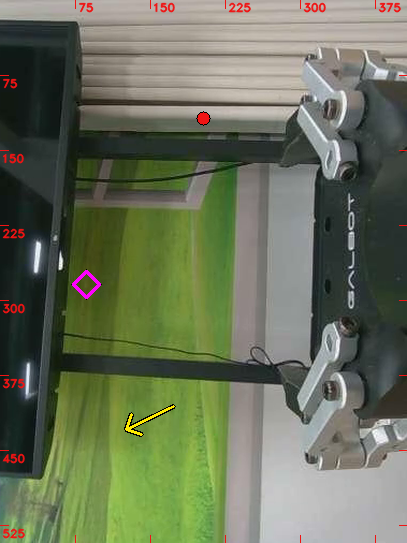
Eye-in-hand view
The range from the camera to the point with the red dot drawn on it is 1009 millimeters.
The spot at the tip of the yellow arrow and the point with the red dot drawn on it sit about 776 millimeters from each other.
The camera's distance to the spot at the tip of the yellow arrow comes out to 1017 millimeters.
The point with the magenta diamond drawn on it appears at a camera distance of 1078 millimeters.
